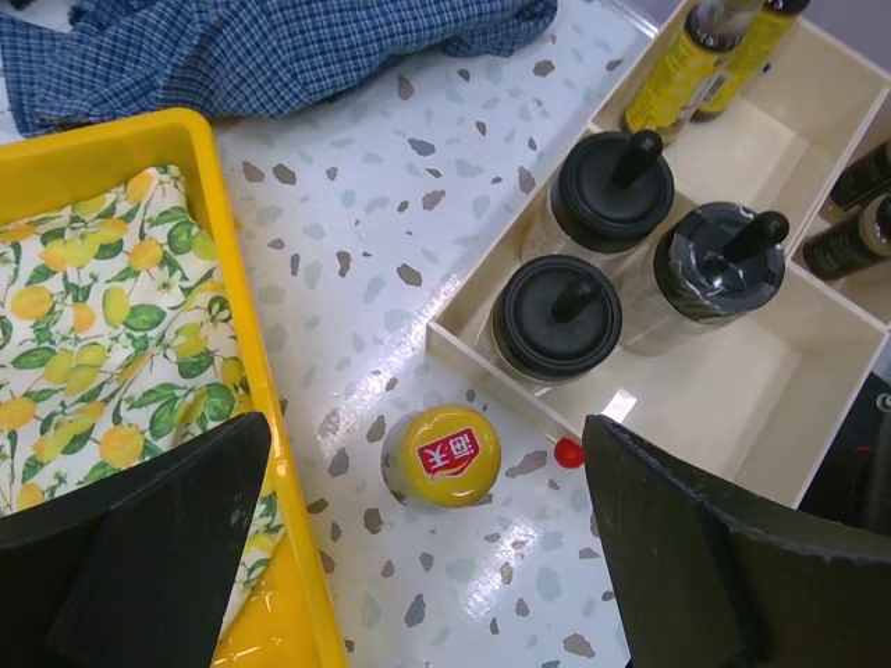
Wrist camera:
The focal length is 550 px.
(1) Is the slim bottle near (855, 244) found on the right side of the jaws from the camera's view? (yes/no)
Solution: yes
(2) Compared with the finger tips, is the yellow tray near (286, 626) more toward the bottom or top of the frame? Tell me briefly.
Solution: The yellow tray near (286, 626) is closer to the bottom edge than the finger tips.
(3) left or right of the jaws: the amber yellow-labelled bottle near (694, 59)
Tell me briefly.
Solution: Right, as far as I can tell.
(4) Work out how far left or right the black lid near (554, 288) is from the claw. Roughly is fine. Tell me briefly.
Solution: Probably 6 cm to the right.
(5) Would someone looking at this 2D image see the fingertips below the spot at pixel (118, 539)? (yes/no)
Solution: No.
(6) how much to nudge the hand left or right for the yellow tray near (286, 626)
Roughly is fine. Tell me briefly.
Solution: Just about 9 cm to the left.
